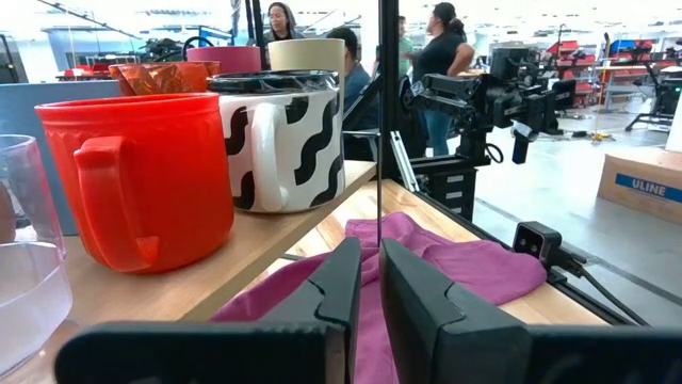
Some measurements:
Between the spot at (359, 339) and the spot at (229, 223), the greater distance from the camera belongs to the spot at (359, 339).
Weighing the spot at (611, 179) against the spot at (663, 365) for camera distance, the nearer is the spot at (663, 365).
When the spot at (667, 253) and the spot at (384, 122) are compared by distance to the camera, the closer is the spot at (384, 122).
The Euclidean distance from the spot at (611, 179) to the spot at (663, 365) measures 3630 millimetres.
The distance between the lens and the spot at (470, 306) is 63 millimetres.
